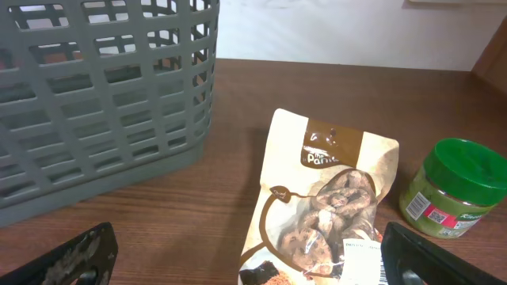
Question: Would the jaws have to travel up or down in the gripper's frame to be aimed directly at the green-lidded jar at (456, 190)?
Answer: down

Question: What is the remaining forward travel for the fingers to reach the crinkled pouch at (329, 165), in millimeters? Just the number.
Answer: 188

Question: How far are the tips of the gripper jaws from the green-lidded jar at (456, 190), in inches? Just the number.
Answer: 8.7

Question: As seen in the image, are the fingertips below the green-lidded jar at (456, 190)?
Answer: yes

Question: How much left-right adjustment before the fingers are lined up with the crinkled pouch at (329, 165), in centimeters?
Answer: 9.0 right

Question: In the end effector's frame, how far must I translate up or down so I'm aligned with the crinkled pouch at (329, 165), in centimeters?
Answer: 7.8 down

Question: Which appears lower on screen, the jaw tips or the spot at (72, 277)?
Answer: the spot at (72, 277)

